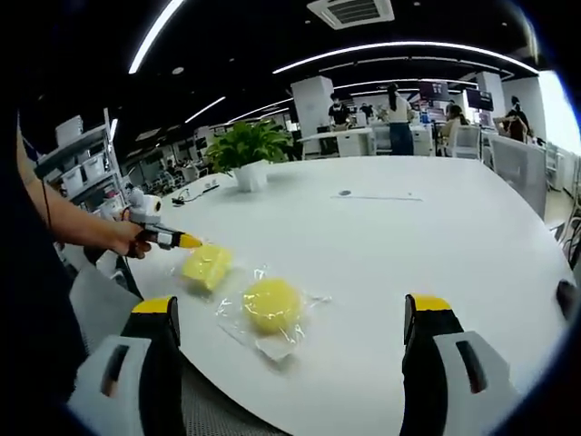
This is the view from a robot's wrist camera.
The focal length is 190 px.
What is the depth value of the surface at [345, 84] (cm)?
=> 505.0 centimetres
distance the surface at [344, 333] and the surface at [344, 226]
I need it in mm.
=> 269 millimetres
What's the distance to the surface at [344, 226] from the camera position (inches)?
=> 17.2 inches
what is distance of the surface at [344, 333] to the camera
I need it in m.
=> 0.204 metres
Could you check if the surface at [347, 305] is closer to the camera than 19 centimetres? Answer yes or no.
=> no
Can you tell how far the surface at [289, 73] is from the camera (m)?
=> 4.282 metres
